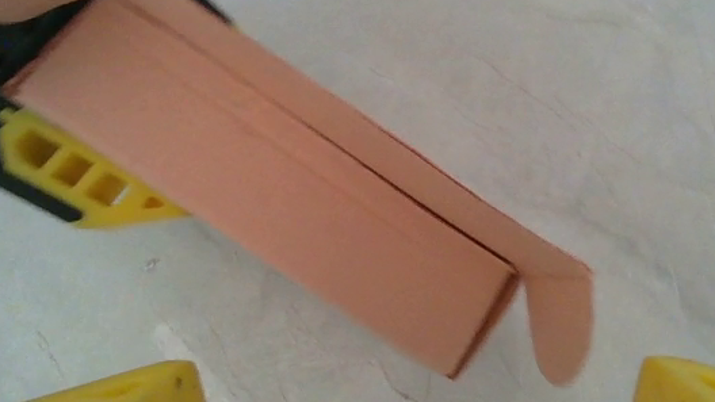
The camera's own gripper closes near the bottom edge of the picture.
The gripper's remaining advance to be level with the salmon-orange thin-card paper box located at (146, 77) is 80 millimeters.
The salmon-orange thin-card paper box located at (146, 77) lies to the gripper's left.
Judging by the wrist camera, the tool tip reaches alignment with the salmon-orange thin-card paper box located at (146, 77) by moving up.
